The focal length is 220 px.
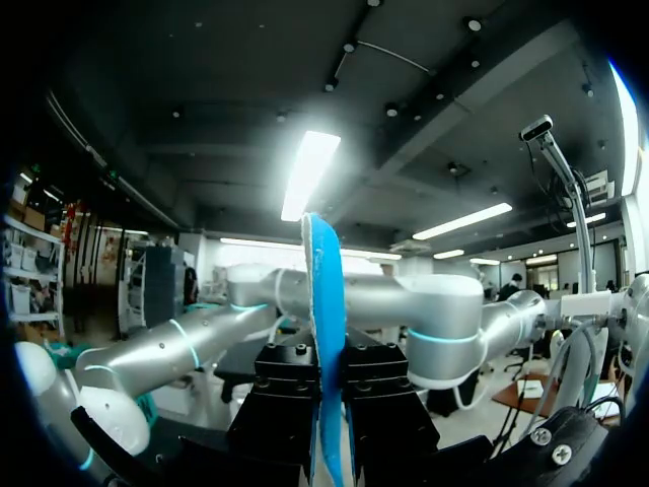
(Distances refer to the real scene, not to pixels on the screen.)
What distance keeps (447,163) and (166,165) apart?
4.845 metres

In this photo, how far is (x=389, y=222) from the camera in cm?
480.3

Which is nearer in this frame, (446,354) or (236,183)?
(446,354)

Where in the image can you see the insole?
(325,303)

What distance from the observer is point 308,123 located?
226.5 centimetres

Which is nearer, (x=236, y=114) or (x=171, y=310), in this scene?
(x=171, y=310)

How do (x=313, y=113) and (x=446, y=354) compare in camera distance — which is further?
(x=313, y=113)

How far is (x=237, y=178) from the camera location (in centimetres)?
349.7

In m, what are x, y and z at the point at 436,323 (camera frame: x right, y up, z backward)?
(0.159, -0.111, -0.282)

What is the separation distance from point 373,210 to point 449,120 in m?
2.910

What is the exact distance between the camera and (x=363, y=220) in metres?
4.933

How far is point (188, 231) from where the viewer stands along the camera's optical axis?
5060 mm

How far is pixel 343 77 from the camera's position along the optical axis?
1583 mm

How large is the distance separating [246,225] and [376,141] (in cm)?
393.3

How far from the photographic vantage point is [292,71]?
152.2cm

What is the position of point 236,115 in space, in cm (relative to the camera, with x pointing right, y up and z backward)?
(-116.1, 165.7, -208.0)

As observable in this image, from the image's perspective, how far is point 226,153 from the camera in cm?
266.7

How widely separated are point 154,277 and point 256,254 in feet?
13.900
